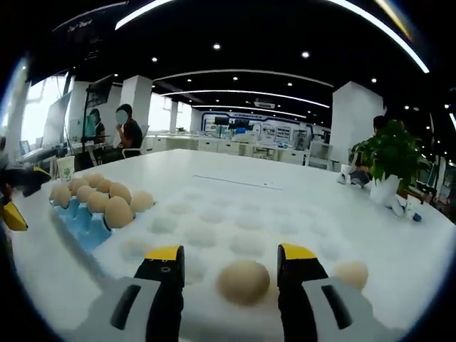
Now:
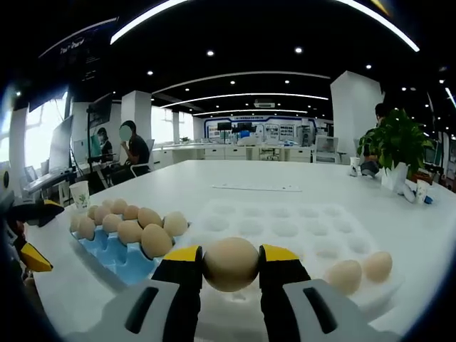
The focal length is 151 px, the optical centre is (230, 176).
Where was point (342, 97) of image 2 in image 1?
[343, 106]
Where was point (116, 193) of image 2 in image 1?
[99, 170]
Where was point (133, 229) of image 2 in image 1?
[101, 200]
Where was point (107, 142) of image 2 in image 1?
[100, 124]
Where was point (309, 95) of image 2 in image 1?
[310, 100]
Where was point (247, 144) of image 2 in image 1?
[241, 141]
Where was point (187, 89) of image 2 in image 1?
[189, 80]
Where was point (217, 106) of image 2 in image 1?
[217, 100]
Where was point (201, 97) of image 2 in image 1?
[202, 90]
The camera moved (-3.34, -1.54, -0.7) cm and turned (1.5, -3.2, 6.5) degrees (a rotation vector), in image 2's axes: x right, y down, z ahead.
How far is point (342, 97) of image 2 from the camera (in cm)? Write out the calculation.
In image 1: (343, 106)
Lens distortion: too large to triangulate
Depth by eye: about 236.3 cm
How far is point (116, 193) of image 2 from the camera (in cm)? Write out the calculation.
In image 1: (99, 170)
Lens distortion: too large to triangulate
Depth by eye: about 43.6 cm
